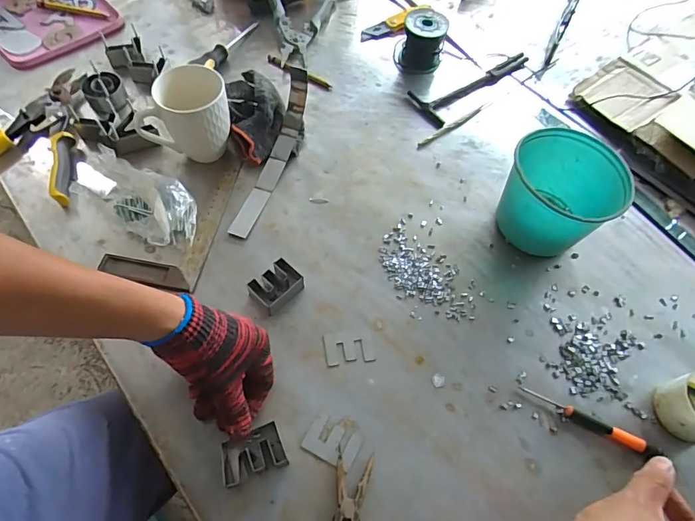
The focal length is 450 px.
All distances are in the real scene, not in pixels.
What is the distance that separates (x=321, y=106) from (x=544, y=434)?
1.744 feet

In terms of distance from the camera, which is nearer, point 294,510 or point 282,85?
point 294,510

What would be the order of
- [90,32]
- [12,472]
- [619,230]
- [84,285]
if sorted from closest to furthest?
[84,285] → [12,472] → [619,230] → [90,32]

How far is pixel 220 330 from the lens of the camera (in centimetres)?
39.7

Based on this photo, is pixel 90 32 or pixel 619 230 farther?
pixel 90 32

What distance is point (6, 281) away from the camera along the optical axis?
0.308m

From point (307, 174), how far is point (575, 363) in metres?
0.408

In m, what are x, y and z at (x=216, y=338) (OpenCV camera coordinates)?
(-0.115, 0.069, 0.392)

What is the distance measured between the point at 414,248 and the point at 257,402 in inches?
10.37

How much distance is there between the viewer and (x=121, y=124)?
0.611m

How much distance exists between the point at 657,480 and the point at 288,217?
1.476 ft

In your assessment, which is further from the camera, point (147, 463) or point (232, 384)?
point (147, 463)

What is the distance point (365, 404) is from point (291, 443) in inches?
3.35

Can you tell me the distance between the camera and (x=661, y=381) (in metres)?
0.495

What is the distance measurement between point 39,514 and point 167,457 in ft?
0.356

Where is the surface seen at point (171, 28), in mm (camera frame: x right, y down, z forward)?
(-292, -386, 741)

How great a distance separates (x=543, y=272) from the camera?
1.838ft

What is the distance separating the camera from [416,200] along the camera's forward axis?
1.965 feet

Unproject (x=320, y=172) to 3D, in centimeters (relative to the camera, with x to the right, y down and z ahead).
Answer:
(-3.7, -12.3, 62.1)

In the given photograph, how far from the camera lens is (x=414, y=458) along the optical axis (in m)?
0.446

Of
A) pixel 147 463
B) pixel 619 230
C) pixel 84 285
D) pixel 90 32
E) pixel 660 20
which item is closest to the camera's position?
pixel 84 285

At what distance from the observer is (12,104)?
625mm

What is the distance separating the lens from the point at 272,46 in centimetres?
73.6
